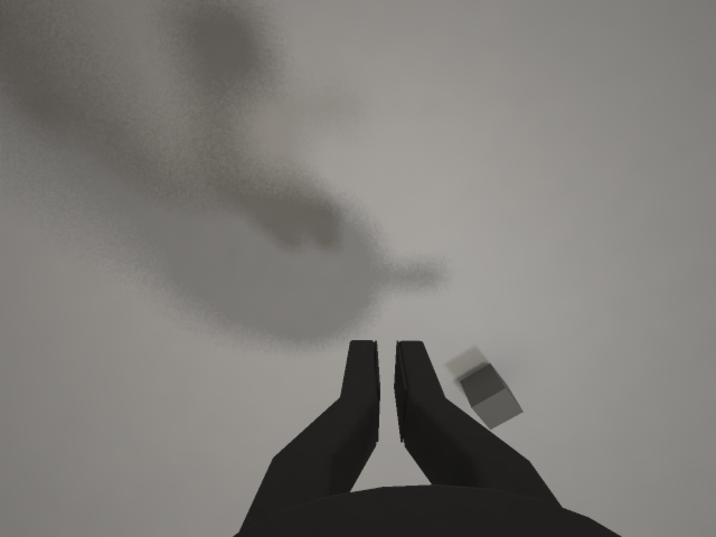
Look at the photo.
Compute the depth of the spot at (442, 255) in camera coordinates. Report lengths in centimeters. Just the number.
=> 17.5
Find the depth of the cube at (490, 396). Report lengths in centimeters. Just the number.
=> 18.4
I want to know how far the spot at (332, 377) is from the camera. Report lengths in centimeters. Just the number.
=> 20.2
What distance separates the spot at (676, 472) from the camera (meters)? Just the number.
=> 0.242
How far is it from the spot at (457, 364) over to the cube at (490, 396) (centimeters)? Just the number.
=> 2.5
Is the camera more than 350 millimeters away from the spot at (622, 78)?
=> No.
